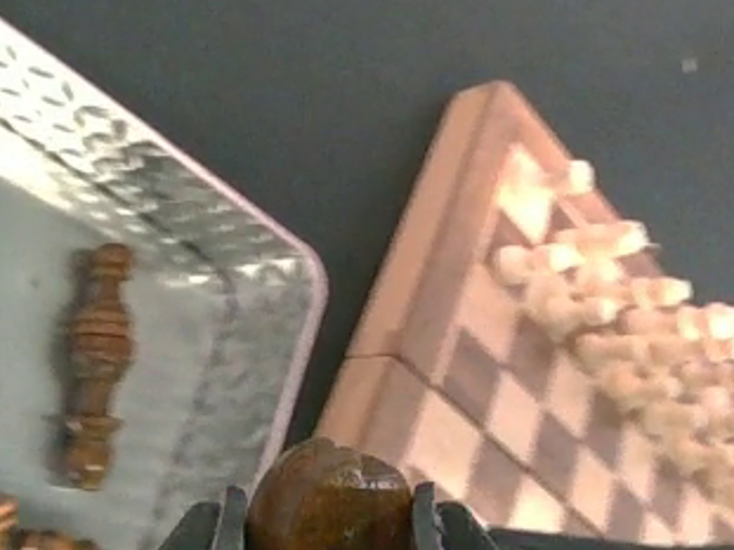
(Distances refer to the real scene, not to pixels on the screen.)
How far apart, point to point, are point (459, 43) and point (409, 319)?
0.152 m

Where along the depth axis is point (459, 43), counting from the camera?
0.424 m

camera to point (638, 161) distance pls
0.530 m

